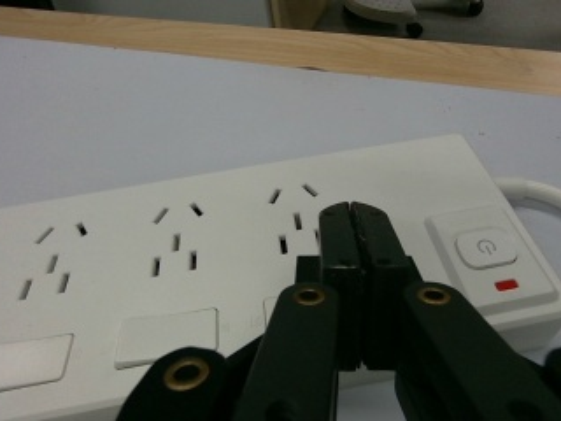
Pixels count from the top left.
Looking at this photo, what's the depth of the power strip? Estimated at 12.7 centimeters.
Okay, and how long is the power button? Looks like 1.8 centimeters.
How much distance lies between the power button at (486,246) and the power strip at (99,279), point to point? 12.8 centimeters
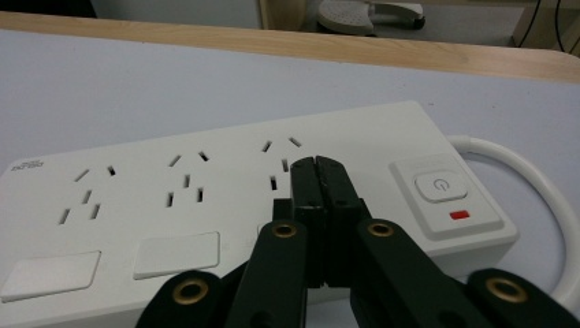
Looking at this photo, what's the depth of the power strip? Estimated at 12.0 centimeters.
How much distance lies between the power strip at (126,215) and the power button at (439,185), point to point? 12.5 centimeters
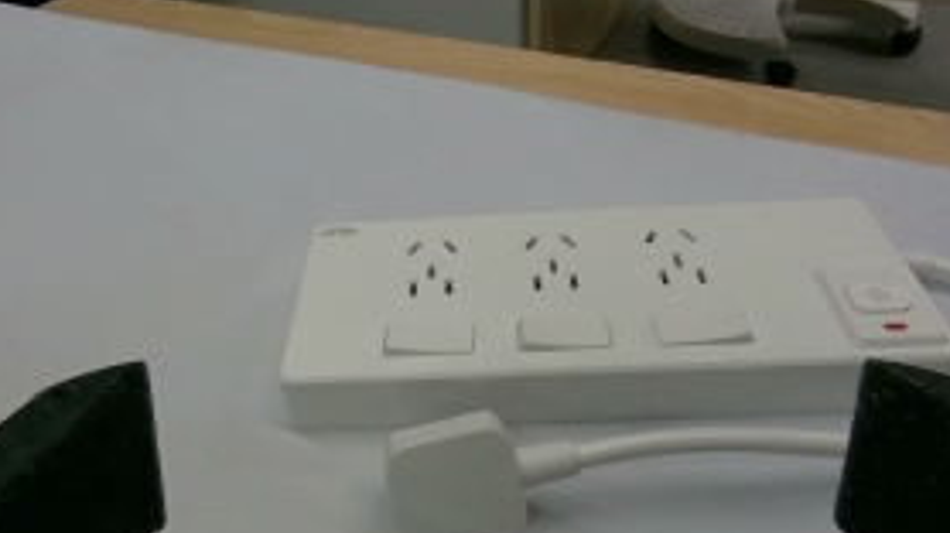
Looking at this photo, what's the depth of the switch at (548,333)? Estimated at 24.0 centimeters.
How much distance lies between the power strip at (698,312) and the switch at (548,333), point to point? 5.0 centimeters
